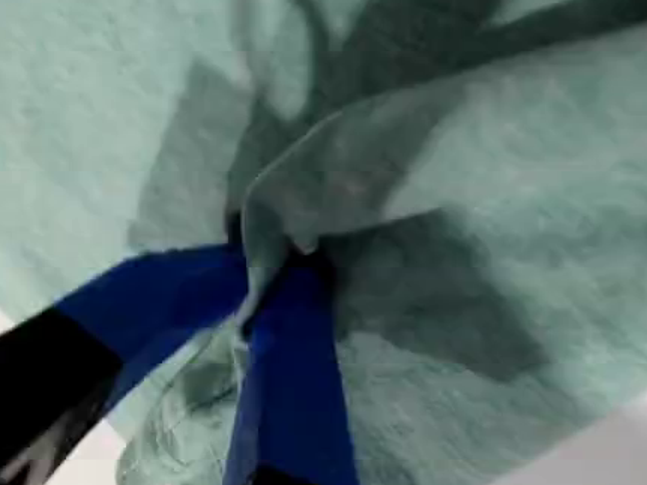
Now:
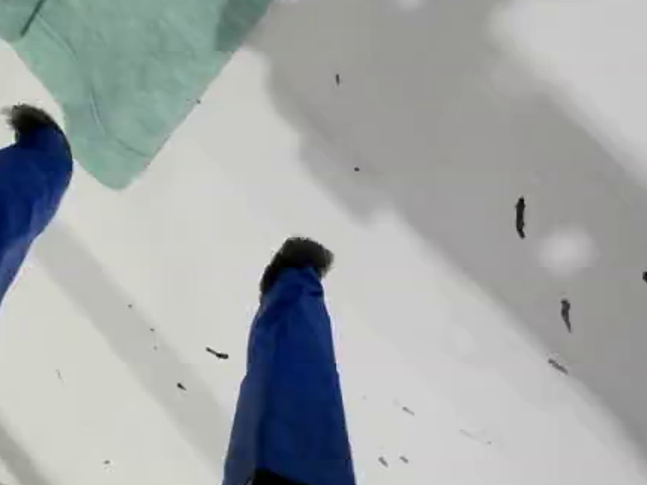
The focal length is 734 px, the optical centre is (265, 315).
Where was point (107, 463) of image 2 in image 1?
out of view
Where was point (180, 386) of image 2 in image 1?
out of view
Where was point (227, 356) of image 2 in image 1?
out of view
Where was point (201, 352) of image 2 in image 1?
out of view
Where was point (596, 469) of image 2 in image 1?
out of view
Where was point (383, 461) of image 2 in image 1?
out of view
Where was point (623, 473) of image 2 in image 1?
out of view
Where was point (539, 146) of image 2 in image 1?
out of view
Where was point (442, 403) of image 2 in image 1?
out of view
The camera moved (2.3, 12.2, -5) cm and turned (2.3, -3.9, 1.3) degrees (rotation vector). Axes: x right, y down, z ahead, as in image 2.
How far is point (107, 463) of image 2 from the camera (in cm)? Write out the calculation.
In image 1: out of view, so can't triangulate
Depth ≈ 37.7 cm
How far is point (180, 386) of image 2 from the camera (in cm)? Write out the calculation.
In image 1: out of view, so can't triangulate
Depth ≈ 31.2 cm
